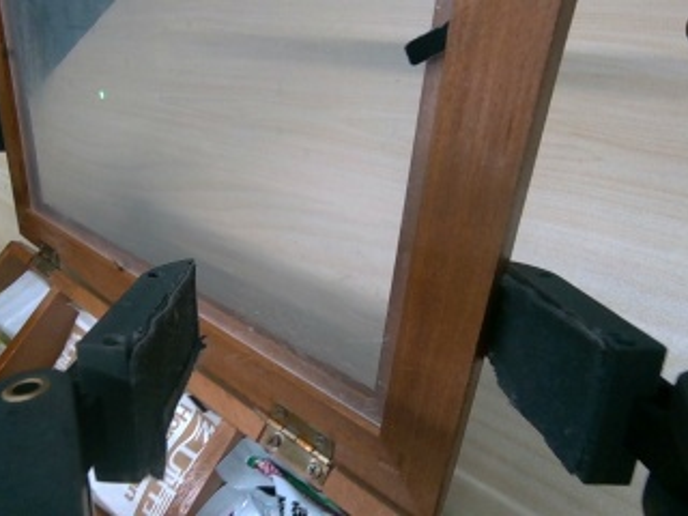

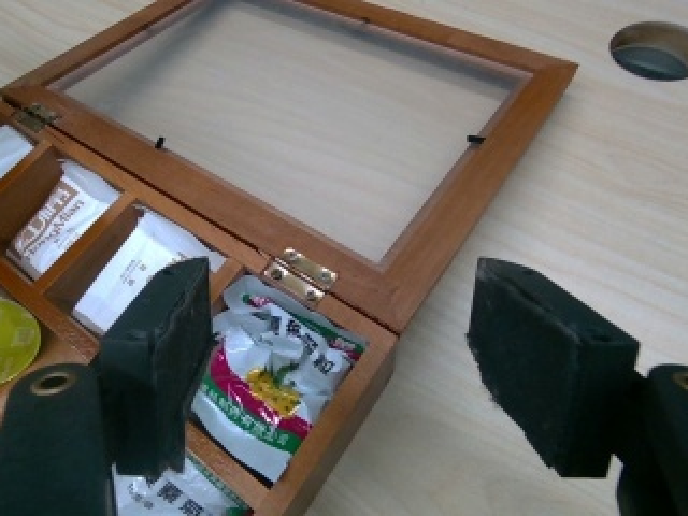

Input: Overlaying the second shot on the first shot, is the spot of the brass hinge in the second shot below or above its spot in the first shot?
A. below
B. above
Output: B
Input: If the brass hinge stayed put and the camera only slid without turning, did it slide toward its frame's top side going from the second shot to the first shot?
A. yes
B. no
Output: A
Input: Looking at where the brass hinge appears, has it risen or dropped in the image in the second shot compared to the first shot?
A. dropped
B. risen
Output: B
